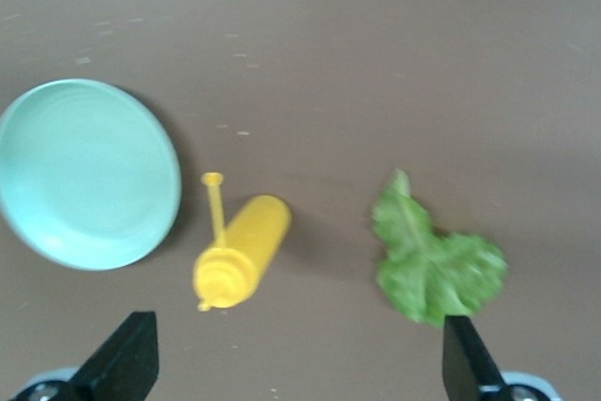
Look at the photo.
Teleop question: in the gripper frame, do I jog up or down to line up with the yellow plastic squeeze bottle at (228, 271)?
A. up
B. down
B.
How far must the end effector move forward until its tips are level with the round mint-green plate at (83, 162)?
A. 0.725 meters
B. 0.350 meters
B.
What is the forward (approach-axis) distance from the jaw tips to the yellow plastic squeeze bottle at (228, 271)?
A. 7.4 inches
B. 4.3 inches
A.
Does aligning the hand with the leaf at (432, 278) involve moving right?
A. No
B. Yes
B.
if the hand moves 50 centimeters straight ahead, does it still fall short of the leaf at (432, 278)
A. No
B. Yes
A.
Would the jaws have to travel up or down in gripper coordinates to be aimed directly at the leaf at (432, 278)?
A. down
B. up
A.
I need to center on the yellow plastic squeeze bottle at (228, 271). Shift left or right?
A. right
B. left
B.
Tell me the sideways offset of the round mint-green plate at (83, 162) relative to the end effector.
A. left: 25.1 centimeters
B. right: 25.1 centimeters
A.
